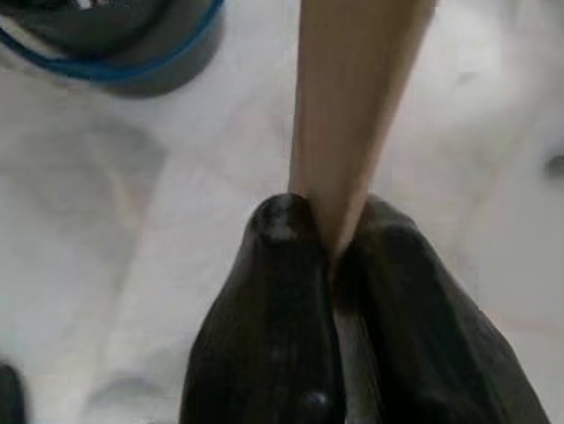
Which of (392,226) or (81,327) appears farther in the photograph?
(81,327)

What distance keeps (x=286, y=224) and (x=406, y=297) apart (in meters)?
0.018

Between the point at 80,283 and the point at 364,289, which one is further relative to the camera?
the point at 80,283

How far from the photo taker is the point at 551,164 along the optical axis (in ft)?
2.534

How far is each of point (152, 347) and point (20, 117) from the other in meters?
0.365

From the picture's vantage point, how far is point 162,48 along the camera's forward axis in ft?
1.822

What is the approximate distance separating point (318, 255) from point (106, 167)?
2.298ft

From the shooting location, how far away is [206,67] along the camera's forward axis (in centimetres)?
74.1

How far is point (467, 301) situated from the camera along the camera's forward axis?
0.223 ft

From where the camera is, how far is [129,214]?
2.354 ft

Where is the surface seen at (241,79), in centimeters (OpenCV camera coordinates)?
(-5.7, -18.3, 74.2)

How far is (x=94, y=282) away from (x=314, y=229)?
68.3 cm

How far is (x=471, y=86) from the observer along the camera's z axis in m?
0.772

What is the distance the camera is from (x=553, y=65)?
80.7 cm

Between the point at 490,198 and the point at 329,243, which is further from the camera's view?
the point at 490,198

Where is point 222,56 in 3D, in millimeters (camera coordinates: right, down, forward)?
(-84, -217, 745)

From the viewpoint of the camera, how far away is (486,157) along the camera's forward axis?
0.757m

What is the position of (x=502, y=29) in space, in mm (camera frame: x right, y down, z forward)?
(317, -264, 797)

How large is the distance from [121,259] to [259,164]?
0.725ft

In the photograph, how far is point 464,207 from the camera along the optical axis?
742mm

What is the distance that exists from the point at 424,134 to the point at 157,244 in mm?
386
